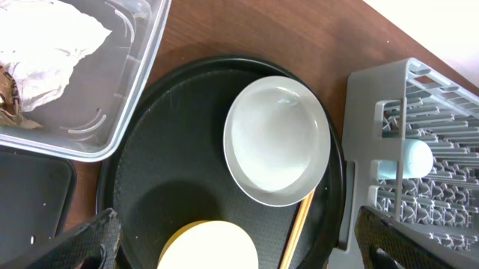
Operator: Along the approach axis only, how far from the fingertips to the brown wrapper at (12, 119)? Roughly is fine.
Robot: Ignoring sideways offset, the brown wrapper at (12, 119) is ahead of the fingertips along the tool axis by 12 cm.
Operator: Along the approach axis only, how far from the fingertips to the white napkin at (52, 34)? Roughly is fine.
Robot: Ignoring sideways offset, the white napkin at (52, 34) is ahead of the fingertips along the tool axis by 17 cm.
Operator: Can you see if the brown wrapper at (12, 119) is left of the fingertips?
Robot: Yep.
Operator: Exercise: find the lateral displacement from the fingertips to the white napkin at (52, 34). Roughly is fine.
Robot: The left/right gap between the gripper fingers and the white napkin at (52, 34) measures 17 cm to the left.
